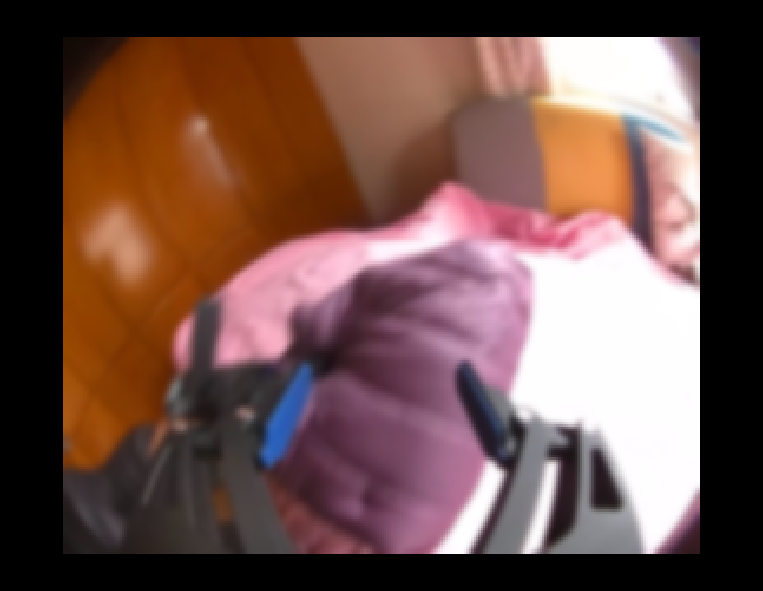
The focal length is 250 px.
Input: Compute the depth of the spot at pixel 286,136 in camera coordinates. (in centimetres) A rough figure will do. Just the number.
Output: 106
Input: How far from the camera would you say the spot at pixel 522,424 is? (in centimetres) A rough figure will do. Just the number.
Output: 7
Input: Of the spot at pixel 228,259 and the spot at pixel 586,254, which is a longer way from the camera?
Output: spot at pixel 228,259
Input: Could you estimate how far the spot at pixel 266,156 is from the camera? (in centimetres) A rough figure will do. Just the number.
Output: 102
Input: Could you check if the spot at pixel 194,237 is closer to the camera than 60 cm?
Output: no
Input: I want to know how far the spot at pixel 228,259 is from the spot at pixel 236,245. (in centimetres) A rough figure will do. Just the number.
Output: 8
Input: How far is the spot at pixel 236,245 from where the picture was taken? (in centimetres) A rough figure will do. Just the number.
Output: 105
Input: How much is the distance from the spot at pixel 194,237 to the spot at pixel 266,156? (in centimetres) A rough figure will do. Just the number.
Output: 56
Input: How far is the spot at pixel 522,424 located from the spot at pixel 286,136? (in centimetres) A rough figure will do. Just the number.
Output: 151
